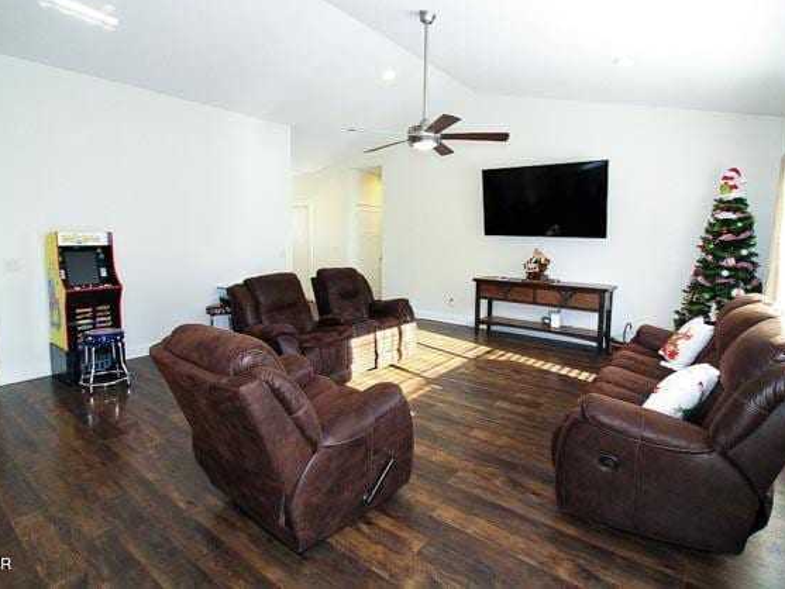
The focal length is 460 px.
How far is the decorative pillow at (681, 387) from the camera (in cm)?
235.4
